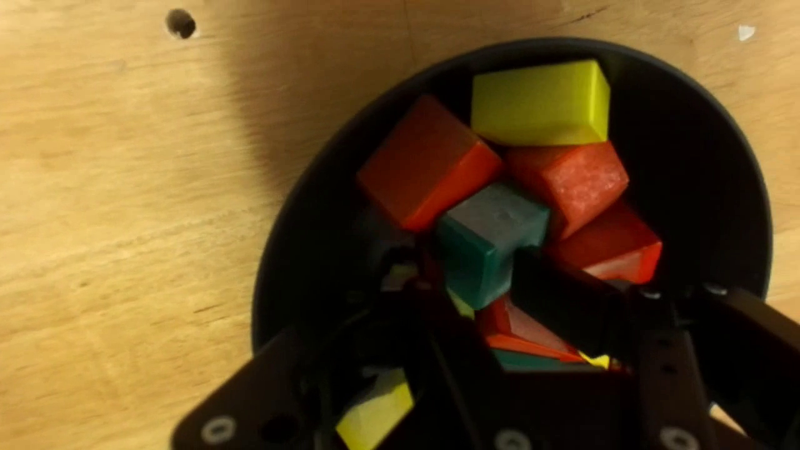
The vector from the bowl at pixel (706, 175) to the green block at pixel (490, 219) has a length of 0.07 metres.
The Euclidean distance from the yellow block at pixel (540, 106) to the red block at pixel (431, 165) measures 0.04 metres.
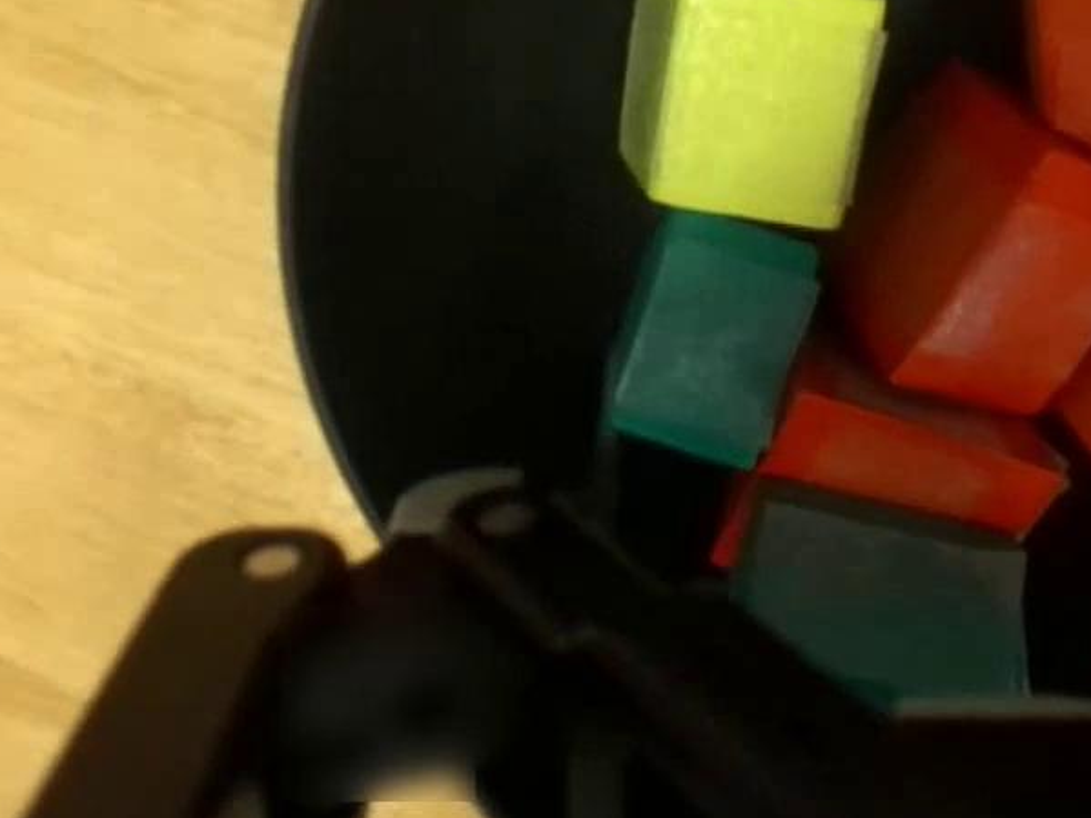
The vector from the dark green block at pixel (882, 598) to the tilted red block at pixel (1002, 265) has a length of 0.05 metres.
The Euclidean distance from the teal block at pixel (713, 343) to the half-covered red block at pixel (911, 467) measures 0.03 metres.
